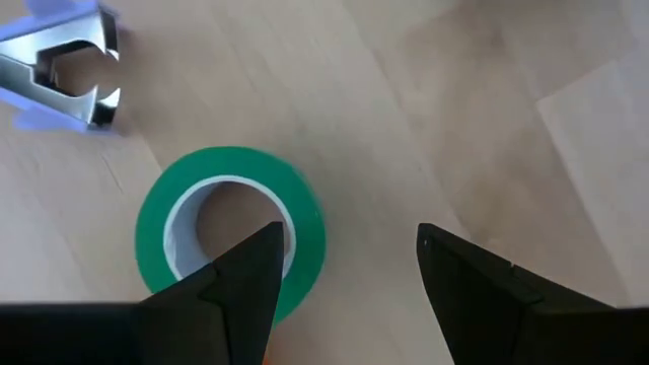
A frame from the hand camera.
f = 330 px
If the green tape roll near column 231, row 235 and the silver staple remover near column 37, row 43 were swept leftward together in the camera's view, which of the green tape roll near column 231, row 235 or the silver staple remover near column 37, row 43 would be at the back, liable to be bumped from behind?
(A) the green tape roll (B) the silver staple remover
(A) the green tape roll
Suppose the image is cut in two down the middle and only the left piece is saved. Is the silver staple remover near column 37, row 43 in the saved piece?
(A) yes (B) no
(A) yes
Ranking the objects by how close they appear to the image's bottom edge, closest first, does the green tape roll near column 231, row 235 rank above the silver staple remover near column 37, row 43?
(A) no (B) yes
(B) yes
